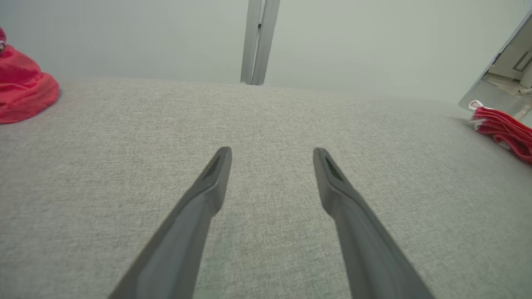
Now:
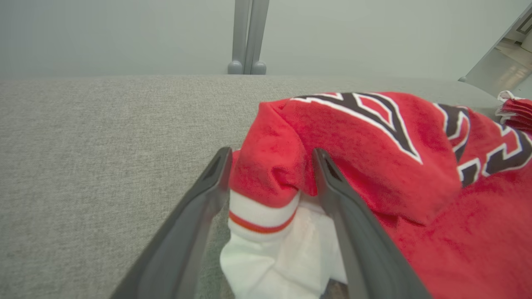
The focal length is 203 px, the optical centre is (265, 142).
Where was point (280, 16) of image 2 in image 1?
[284, 42]
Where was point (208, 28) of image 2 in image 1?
[222, 49]
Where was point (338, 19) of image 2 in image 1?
[333, 47]
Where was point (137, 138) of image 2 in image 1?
[165, 104]
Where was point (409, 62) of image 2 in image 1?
[401, 88]
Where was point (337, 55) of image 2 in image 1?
[334, 78]
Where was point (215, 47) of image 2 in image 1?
[227, 65]
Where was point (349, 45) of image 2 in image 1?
[345, 70]
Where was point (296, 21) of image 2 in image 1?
[297, 48]
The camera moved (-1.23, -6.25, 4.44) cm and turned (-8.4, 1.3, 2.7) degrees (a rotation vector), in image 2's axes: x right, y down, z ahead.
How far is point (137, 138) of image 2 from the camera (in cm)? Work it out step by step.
Same point in image 1: (165, 104)
Lens distortion: small
Corrected for the turn = (165, 104) rotated by (8.4, -1.3, -2.7) degrees = (153, 77)
Disparity in y = 77 - 138 = -61 px
Pixels from centre = 77 - 142 = -65 px
Depth = (focal length × move down - pixels from centre × move ahead) / disparity = (203 × (-6.25) - (-65) × 4.44) / (-61) = (-1268.75 - (-288.6)) / (-61) = -980.15 / (-61) = 16.1 cm
